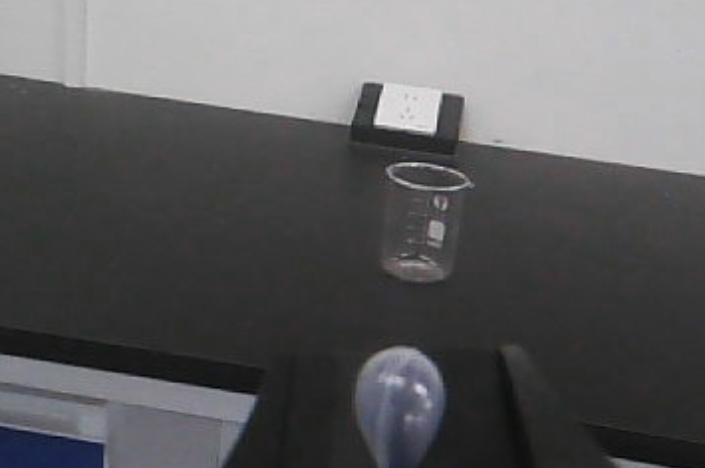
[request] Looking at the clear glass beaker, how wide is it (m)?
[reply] About 0.069 m across.
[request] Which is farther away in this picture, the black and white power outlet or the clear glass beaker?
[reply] The black and white power outlet is farther.
